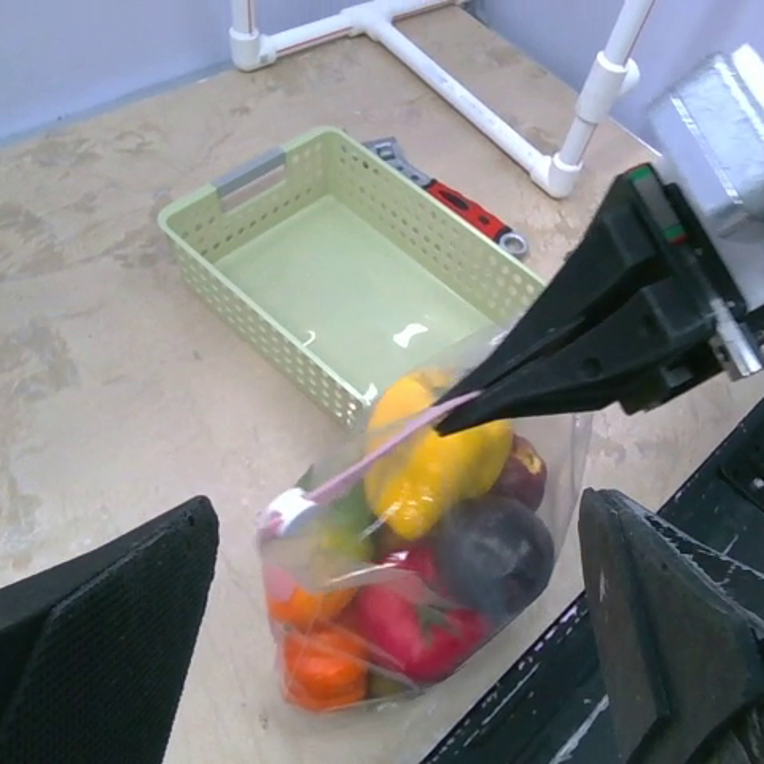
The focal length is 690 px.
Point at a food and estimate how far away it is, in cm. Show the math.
Location: (492, 545)
Endpoints: (465, 604), (522, 504)
Span in the image = sqrt((522 - 465)**2 + (604 - 504)**2) = 115 px
True span ~ 6.1 cm
Depth = focal length * true span / span in the image = 690 * 6.1 / 115 = 36.6 cm
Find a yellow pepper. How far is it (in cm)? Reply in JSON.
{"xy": [441, 470], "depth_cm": 31.3}
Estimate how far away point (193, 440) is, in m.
0.559
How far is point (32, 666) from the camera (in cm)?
7.4
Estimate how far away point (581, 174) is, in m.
0.834
